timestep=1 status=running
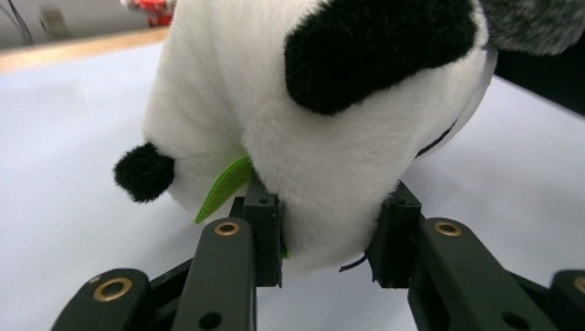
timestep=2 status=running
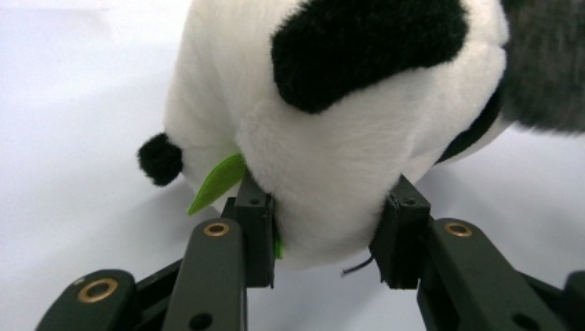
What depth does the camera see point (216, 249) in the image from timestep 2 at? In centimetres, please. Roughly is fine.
approximately 6 centimeters
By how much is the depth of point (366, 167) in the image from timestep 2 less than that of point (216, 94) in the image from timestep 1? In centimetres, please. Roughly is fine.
3 centimeters
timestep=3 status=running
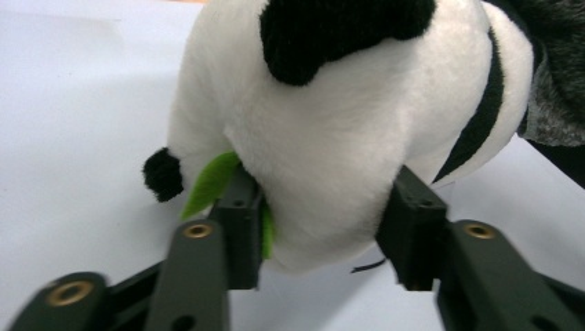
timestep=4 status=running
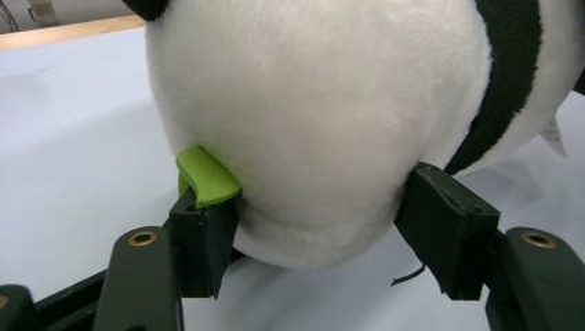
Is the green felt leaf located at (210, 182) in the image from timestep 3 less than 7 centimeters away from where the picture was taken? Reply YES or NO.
NO
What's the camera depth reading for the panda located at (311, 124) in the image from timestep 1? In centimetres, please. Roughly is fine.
approximately 9 centimeters
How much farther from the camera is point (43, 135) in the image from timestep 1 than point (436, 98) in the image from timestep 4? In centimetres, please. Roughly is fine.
11 centimeters
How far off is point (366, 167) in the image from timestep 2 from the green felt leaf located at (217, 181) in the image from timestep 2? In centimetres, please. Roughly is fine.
approximately 5 centimeters
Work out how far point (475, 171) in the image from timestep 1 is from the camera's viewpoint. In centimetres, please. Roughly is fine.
approximately 27 centimeters
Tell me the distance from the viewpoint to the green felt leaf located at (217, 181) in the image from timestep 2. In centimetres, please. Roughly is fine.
approximately 11 centimeters
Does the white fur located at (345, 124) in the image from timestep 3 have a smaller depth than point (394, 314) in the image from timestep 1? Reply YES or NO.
YES
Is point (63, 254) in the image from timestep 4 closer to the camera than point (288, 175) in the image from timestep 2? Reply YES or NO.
NO
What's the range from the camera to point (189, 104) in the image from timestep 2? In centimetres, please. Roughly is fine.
approximately 10 centimeters
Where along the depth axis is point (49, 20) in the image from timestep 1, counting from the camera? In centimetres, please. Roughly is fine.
approximately 151 centimeters
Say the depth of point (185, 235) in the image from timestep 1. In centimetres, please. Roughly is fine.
approximately 17 centimeters
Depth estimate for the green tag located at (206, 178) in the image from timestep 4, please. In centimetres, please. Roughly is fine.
approximately 8 centimeters
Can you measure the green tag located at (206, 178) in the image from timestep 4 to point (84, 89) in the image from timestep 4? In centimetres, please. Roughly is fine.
approximately 19 centimeters
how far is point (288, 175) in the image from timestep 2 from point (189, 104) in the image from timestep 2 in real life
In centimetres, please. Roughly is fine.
approximately 4 centimeters
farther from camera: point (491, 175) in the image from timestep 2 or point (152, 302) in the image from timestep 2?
point (491, 175) in the image from timestep 2
